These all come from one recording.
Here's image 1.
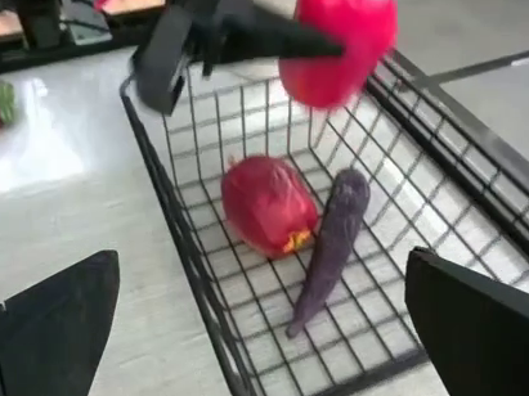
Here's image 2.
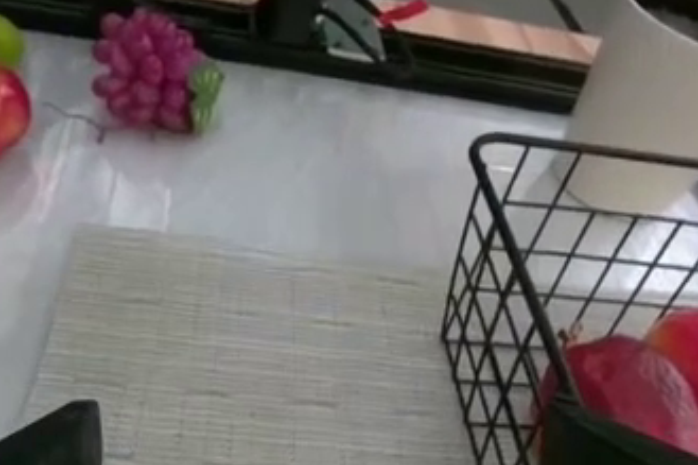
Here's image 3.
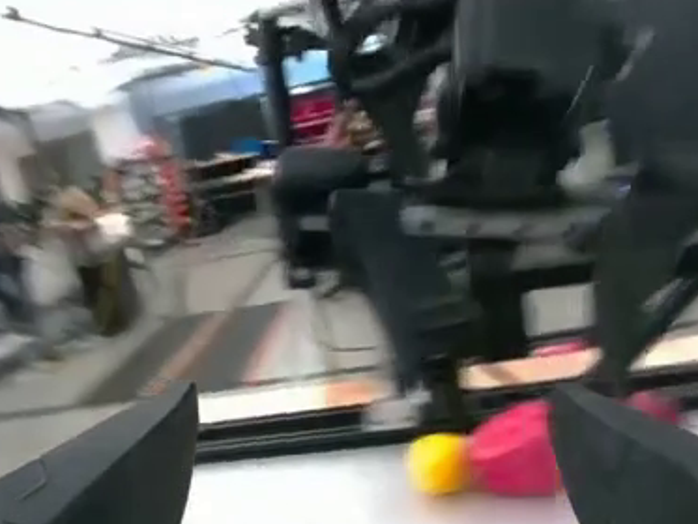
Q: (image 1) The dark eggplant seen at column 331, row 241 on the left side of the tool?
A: Nope.
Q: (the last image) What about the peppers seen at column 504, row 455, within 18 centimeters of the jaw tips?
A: Nope.
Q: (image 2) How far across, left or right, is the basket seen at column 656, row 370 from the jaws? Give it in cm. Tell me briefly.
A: About 16.6 centimeters right, I think.
